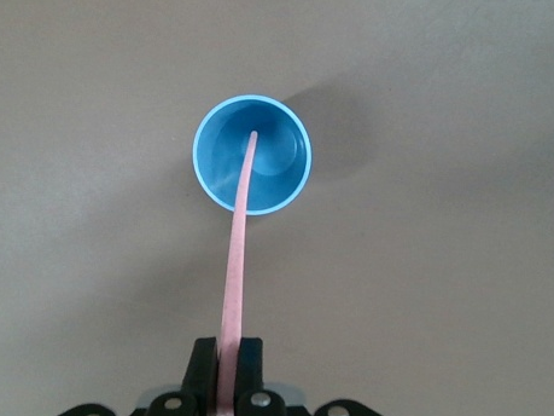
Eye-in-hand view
The depth of point x=46, y=53 is 417 millimetres.
The depth of point x=115, y=107 is 419 millimetres.
The depth of point x=490, y=15 is 373 millimetres.
The depth of point x=429, y=21 is 378 millimetres.
The depth of point x=275, y=221 is 422 millimetres.
